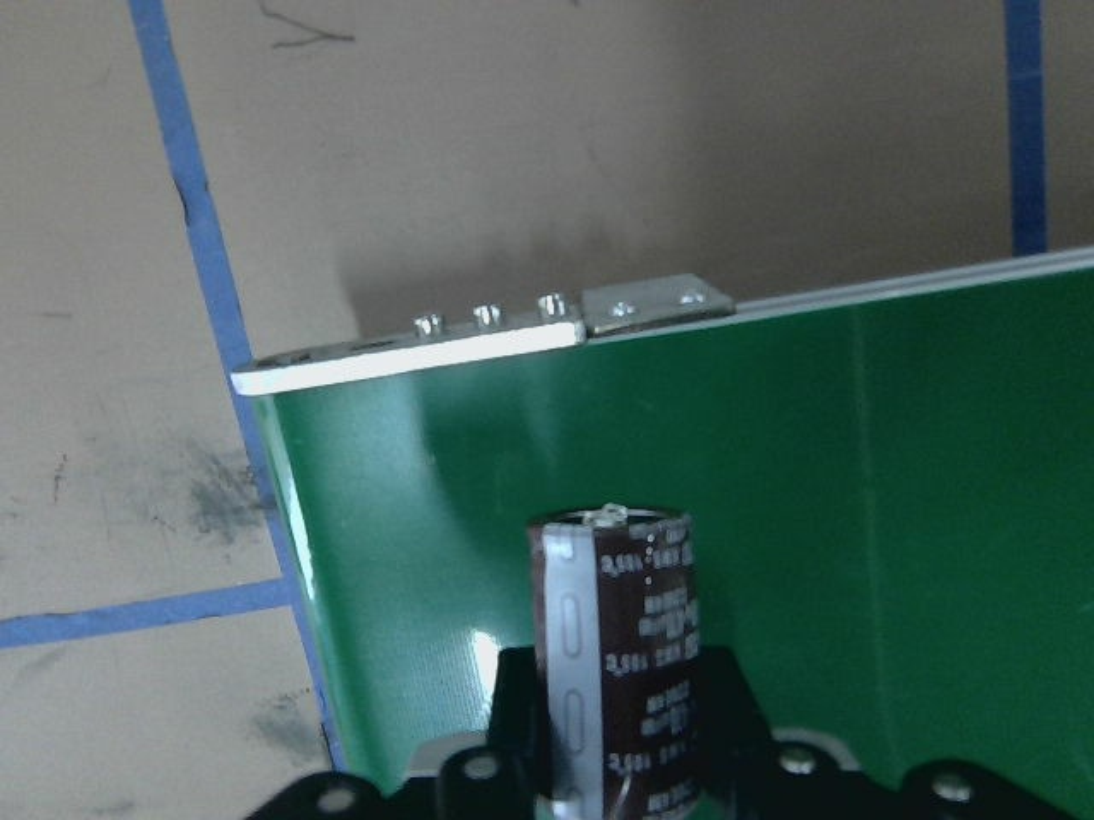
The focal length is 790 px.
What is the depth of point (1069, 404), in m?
0.179
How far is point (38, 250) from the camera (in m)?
0.243
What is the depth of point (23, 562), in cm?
26.9
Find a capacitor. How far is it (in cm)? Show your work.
Position in the image: (612, 568)
Opposite edges: (537, 668), (696, 658)
Size in the image = √((696 − 537)² + (668 − 658)²) = 159 px
Real size ≈ 2.7 cm
Distance from the camera = focal length × real size ÷ size in the image = 790 × 2.7 ÷ 159 = 13.4 cm
